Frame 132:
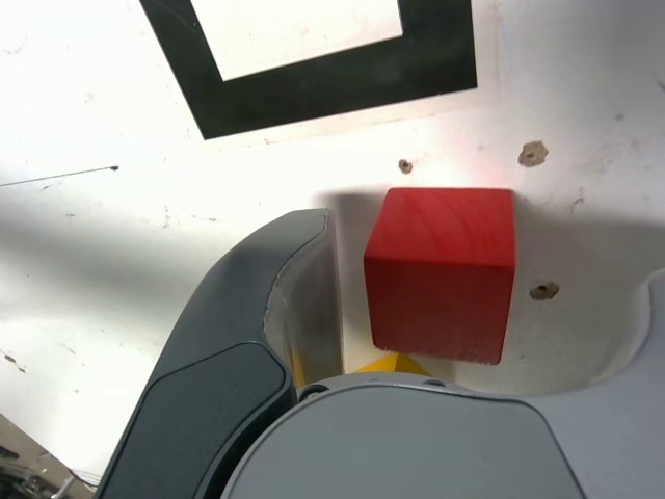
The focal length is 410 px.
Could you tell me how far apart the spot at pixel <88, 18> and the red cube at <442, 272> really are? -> Approximately 14.3cm
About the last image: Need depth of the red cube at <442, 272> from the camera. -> Approximately 10.6cm
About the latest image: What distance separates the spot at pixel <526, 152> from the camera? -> Approximately 12.2cm
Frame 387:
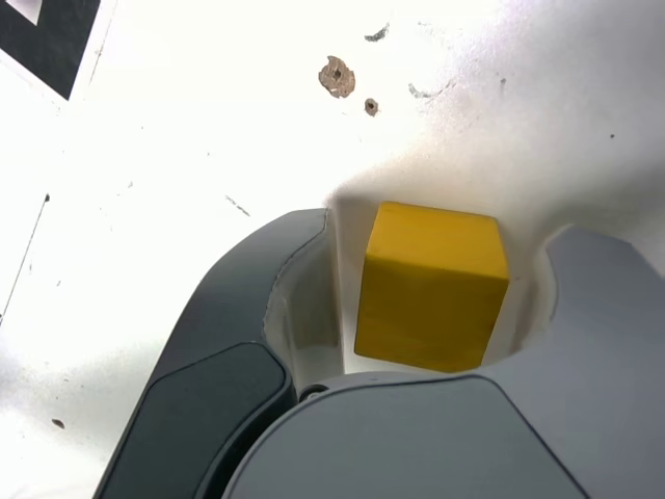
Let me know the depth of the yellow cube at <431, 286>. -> Approximately 11.6cm
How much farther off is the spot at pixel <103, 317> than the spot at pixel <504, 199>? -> Approximately 8.3cm
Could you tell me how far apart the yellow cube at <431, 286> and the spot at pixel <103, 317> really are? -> Approximately 18.9cm
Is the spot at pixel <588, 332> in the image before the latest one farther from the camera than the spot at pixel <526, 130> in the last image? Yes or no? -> Yes
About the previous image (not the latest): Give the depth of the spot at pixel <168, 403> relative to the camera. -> Approximately 6.7cm
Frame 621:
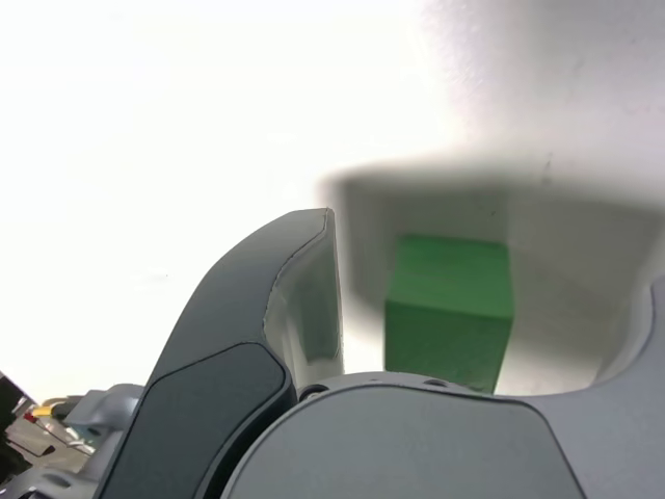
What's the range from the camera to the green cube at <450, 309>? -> Approximately 12.8cm
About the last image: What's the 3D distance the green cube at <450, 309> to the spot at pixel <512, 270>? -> Approximately 4.5cm
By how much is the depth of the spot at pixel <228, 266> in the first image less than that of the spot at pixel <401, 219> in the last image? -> 6.2cm
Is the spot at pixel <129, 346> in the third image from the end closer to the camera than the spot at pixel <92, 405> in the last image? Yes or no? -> Yes
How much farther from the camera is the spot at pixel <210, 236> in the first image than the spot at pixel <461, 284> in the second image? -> 7.2cm
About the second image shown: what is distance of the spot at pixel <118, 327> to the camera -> Approximately 22.3cm
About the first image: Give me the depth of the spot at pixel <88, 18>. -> Approximately 13.7cm
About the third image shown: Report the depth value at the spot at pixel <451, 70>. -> Approximately 12.2cm
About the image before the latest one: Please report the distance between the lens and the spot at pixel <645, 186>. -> Approximately 12.7cm
